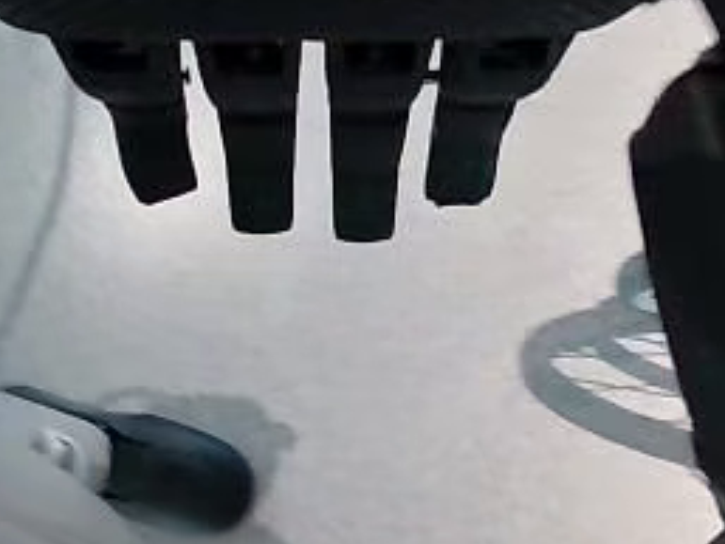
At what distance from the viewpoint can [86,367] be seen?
0.576 meters

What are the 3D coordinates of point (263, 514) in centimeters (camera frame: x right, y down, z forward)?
(-6.7, 16.5, 57.3)

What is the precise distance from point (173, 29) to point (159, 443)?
516 millimetres

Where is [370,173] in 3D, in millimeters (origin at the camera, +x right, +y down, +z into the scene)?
(2, -18, 157)

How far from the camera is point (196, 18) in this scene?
72 millimetres

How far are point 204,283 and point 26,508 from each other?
0.360m

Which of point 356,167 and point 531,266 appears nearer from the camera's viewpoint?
point 356,167

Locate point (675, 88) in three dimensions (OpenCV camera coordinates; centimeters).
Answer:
(2.5, -1.5, 6.9)

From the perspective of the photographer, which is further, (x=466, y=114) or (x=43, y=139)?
(x=43, y=139)

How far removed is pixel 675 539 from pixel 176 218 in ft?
1.339

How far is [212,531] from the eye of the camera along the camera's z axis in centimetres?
56.9

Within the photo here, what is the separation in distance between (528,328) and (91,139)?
32.8 centimetres

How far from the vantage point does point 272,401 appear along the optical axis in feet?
1.902

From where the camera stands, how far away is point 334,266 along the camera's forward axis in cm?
59.1

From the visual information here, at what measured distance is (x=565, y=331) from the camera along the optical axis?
1.923 ft

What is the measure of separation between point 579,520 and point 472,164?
0.477 meters

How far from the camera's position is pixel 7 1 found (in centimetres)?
6.8

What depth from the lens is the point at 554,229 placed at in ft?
1.952

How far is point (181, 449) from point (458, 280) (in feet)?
0.723

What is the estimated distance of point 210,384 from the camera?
580 mm
